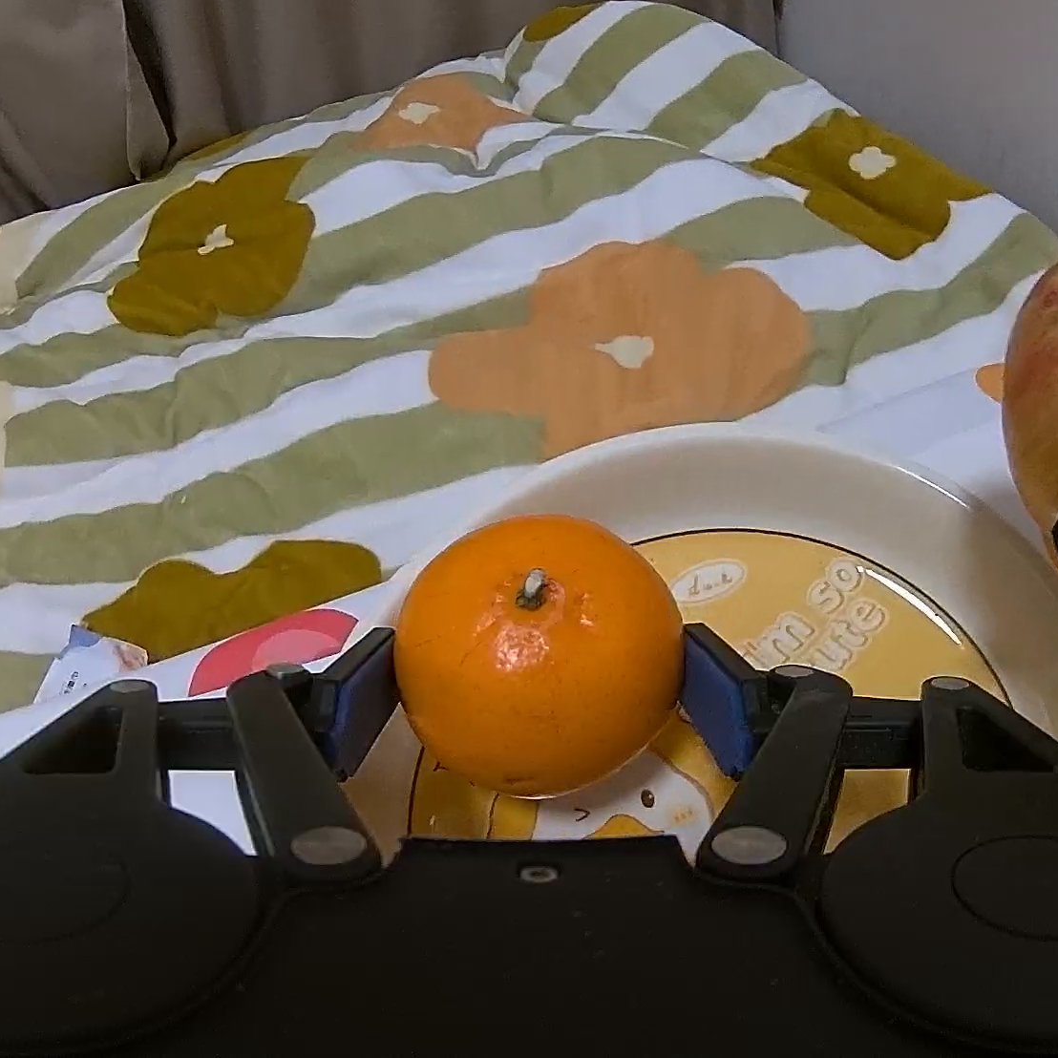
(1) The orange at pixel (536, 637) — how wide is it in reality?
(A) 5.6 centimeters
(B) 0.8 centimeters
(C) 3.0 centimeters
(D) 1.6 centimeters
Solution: A
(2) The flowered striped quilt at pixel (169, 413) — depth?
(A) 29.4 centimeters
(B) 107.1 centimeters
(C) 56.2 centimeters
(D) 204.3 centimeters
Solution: C
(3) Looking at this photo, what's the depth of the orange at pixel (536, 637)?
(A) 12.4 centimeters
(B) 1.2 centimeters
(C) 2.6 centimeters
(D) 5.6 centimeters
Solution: A
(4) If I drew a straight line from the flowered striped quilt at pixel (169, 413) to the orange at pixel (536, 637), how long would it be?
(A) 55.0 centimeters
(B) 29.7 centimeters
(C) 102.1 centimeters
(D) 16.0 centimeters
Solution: A
